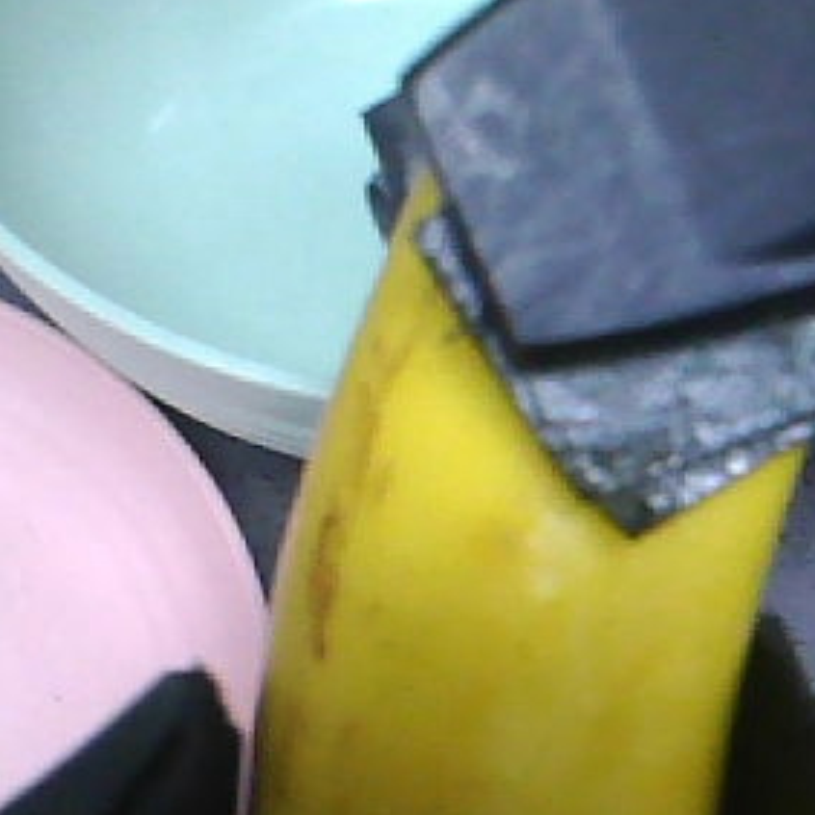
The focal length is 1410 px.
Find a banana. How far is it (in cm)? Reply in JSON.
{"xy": [501, 686], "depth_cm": 10.0}
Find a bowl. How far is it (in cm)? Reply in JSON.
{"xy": [122, 36], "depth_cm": 31.1}
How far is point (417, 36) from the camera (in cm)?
34.0
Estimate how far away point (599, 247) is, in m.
0.098
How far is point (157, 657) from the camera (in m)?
0.275
